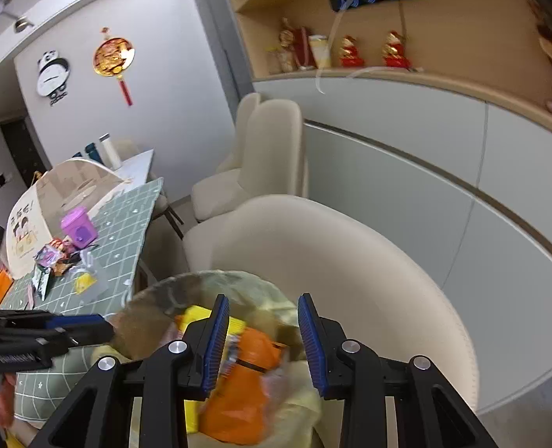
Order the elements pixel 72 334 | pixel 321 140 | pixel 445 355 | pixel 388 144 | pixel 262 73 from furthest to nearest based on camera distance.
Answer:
pixel 262 73 → pixel 321 140 → pixel 388 144 → pixel 72 334 → pixel 445 355

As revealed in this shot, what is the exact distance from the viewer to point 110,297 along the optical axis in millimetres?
330

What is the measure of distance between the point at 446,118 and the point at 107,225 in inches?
34.04

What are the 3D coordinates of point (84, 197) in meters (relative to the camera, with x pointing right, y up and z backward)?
(-0.771, 0.125, -0.751)

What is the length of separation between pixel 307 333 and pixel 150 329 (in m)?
0.221

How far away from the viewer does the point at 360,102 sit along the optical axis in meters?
0.584

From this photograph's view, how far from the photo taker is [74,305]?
1.072 ft

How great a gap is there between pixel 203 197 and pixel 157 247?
0.693 m

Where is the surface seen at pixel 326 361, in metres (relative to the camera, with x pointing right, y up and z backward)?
(0.018, -0.046, -0.071)

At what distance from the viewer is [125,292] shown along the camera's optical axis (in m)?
0.332

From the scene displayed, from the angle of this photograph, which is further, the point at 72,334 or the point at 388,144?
the point at 388,144

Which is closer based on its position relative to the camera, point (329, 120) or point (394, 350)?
point (394, 350)

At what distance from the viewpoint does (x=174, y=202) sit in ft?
7.483

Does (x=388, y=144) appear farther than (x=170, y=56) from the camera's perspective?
No

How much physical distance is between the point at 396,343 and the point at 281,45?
4.901 ft

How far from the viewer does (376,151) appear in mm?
622

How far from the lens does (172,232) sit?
1.757 meters

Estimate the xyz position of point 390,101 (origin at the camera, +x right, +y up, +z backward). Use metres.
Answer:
(0.278, 0.300, -0.486)

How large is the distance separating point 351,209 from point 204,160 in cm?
174.9

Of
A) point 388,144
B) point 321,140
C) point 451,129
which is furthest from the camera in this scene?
point 321,140

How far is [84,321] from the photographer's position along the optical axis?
14.5cm

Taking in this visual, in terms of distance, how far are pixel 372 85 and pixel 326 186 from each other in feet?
1.710

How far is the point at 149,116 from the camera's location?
5.890 ft
